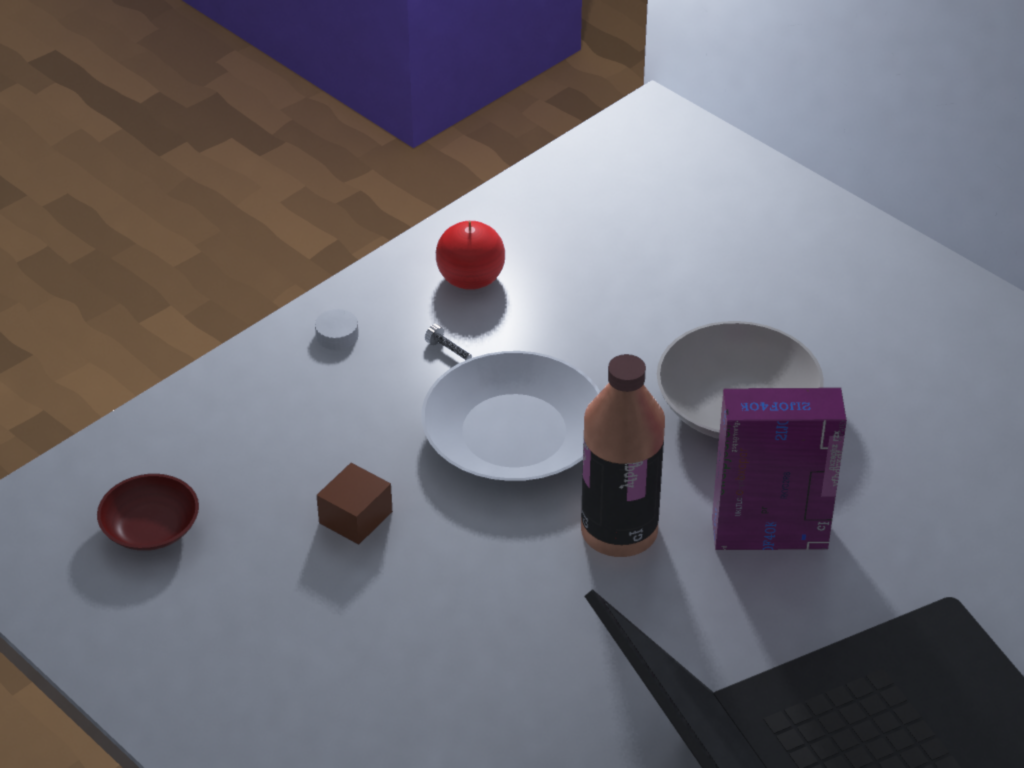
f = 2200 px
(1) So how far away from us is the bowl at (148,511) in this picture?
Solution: approximately 1.89 m
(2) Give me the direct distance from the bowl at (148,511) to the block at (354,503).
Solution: approximately 0.18 m
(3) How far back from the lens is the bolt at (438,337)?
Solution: approximately 2.03 m
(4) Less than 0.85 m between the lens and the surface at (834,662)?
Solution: no
